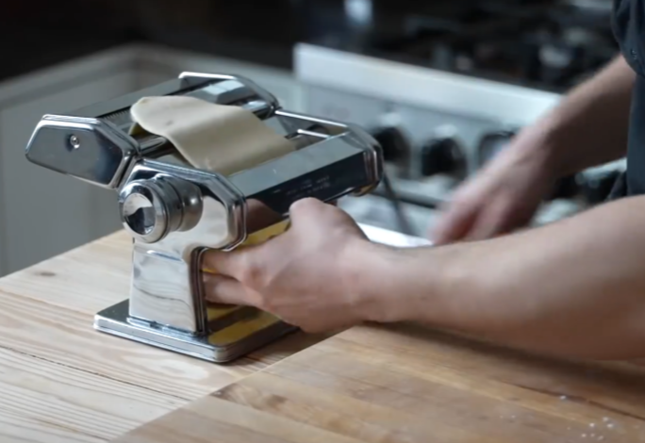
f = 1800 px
Q: Compute the depth of the yellow dough in camera coordinates.
[a] 2.7 m
[b] 5.7 m
[c] 11.9 m
[d] 1.3 m
A: [d]
Q: Say the depth of the machine knob dial at pixel <158, 207>.
[a] 1.3 m
[b] 1.9 m
A: [a]
Q: Hey, which is nearer the camera, the surface at <522, 158> or the surface at <173, 365>?
[a] the surface at <173, 365>
[b] the surface at <522, 158>
A: [a]
Q: Could you estimate how far the surface at <69, 272> is from the camera?
[a] 1.4 m
[b] 3.0 m
[c] 0.7 m
A: [a]
Q: Less than 0.9 m from the camera: is that where the surface at <368, 168> is?
[a] No
[b] Yes
A: [a]
Q: Judging from the image, how far is the machine knob dial at pixel <158, 207> from the yellow dough at pixel <211, 133>? In m, please. A rough figure will do.
A: 0.1 m
